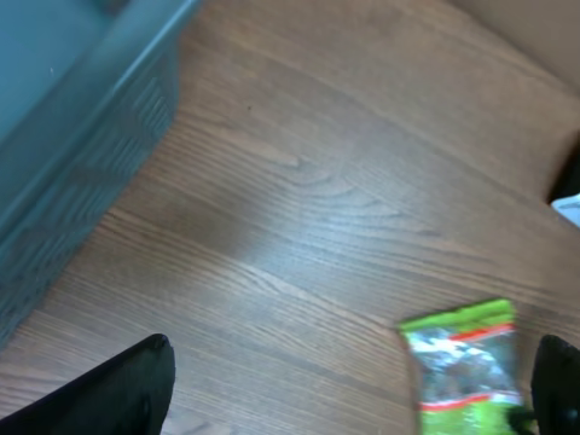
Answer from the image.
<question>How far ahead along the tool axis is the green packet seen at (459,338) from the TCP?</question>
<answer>Approximately 292 millimetres.</answer>
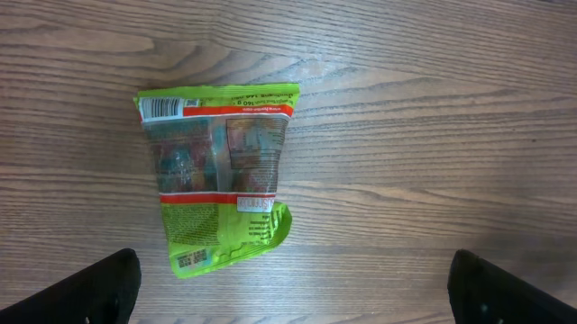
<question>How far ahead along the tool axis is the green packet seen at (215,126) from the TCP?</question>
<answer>Approximately 160 millimetres.</answer>
